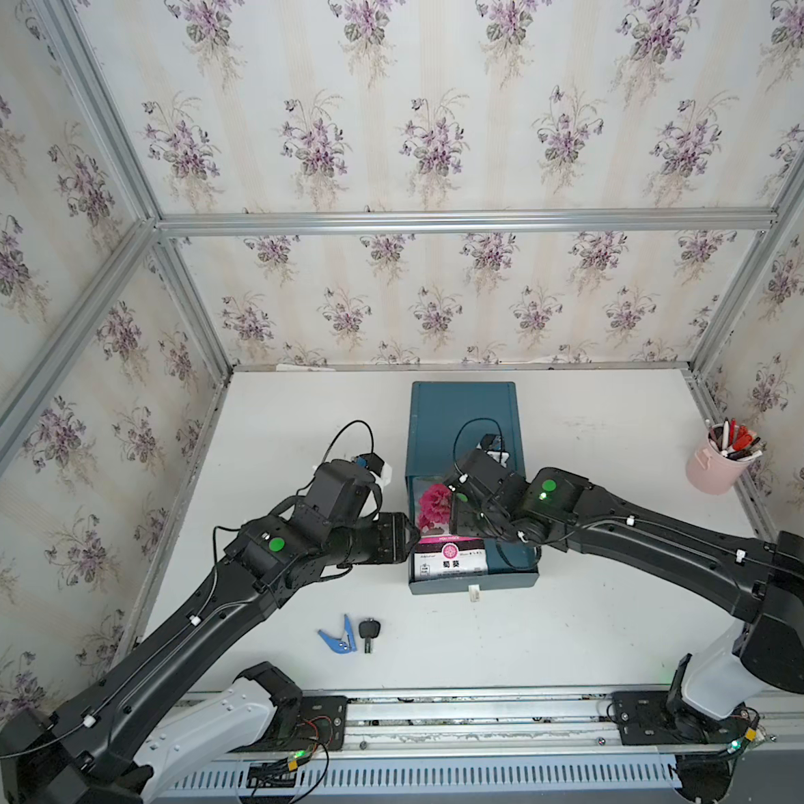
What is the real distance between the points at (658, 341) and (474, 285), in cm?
49.1
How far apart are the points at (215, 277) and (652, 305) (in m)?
0.975
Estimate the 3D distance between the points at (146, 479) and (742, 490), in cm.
119.6
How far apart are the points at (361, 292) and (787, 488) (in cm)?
96.1
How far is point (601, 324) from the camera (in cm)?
119.6
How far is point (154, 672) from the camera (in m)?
0.420
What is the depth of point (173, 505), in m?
1.032
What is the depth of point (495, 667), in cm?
80.8
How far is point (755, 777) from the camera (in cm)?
70.7
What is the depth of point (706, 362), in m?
1.235
